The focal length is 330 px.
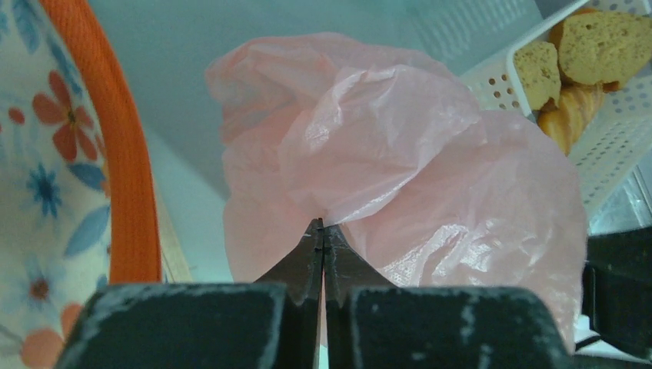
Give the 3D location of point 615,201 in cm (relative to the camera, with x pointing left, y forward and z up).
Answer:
(-46.7, 53.3, -2.6)

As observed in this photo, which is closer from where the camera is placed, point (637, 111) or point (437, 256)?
point (437, 256)

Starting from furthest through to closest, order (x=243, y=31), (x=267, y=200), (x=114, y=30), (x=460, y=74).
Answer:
1. (x=460, y=74)
2. (x=243, y=31)
3. (x=114, y=30)
4. (x=267, y=200)

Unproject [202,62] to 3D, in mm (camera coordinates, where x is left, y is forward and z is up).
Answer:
(105, 273, 101)

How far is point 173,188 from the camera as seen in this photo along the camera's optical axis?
0.262 metres

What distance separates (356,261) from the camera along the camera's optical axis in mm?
94

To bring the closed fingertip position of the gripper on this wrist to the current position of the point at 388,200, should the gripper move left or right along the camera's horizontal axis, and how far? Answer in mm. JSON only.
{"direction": "right", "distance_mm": 28}

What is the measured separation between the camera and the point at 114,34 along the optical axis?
0.247m

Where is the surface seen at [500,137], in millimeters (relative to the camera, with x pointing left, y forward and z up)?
(-90, 172, 25)

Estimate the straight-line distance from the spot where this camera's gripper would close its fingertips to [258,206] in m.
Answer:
0.050

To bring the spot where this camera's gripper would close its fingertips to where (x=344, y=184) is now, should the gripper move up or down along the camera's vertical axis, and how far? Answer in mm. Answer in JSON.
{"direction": "up", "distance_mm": 19}

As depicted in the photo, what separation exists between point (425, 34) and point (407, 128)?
0.280 metres

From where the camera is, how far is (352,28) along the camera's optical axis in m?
0.335

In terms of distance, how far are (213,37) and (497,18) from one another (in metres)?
0.363

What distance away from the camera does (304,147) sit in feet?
0.482

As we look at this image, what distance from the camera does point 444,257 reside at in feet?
0.500

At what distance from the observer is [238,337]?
31 mm

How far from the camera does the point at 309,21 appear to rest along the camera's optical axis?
12.39 inches

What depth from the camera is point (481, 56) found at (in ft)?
1.356

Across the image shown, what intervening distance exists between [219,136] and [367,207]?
18.2 centimetres

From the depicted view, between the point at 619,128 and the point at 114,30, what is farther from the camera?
the point at 619,128

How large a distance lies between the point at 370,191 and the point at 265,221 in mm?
66

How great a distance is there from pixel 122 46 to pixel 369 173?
0.227 meters

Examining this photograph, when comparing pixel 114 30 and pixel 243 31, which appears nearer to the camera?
pixel 114 30

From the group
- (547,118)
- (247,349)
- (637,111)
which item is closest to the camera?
(247,349)

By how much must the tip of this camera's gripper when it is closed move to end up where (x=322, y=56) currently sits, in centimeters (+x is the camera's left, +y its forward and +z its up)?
(0.1, 1.5, 8.3)
